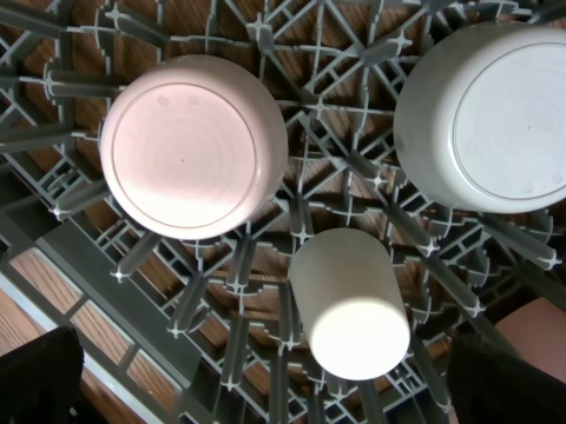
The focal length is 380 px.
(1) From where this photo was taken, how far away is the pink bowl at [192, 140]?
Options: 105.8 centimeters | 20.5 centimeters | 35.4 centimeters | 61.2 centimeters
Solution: 20.5 centimeters
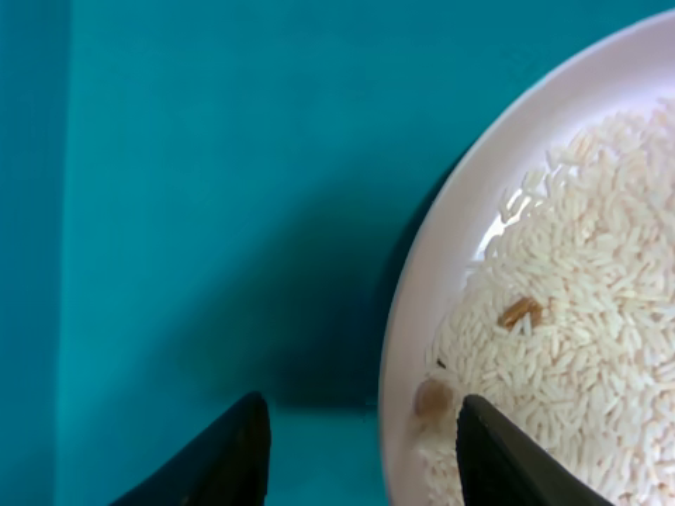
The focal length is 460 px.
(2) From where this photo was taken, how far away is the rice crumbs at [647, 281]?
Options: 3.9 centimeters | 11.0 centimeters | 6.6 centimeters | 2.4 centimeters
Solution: 11.0 centimeters
